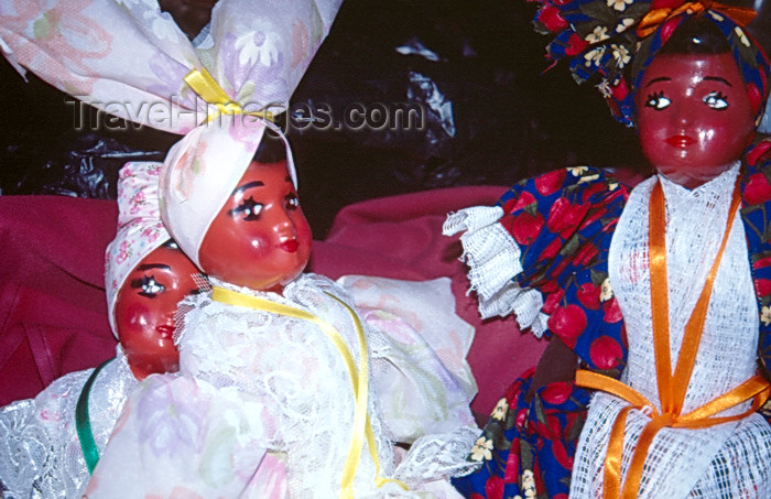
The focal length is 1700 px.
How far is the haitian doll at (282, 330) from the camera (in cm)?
71.0
